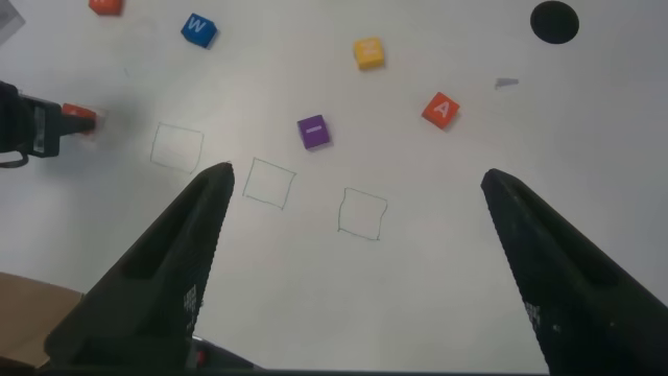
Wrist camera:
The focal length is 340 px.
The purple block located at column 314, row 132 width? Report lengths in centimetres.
2.8 cm
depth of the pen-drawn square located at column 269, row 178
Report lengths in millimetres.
388 mm
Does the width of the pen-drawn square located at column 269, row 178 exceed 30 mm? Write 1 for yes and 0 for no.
1
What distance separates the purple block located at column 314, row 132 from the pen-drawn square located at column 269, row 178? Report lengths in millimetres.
73 mm
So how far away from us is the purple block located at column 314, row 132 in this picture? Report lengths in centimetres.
38.0 cm
